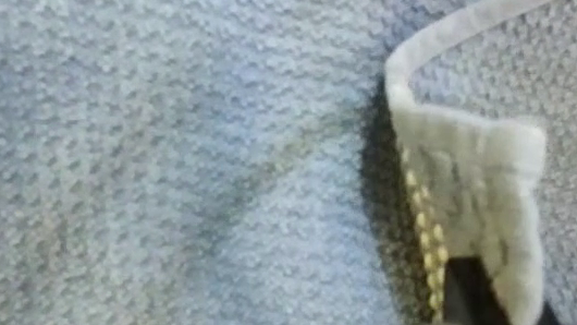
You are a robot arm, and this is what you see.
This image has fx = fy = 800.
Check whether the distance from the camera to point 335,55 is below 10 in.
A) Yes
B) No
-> A) Yes
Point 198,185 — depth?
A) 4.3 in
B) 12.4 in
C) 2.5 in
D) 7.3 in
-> D) 7.3 in
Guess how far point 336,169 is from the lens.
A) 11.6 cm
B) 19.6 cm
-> B) 19.6 cm
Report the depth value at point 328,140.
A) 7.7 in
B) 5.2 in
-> A) 7.7 in
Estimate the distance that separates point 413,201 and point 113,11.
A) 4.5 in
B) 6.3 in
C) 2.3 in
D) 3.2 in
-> D) 3.2 in
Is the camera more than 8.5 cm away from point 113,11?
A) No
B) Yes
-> B) Yes
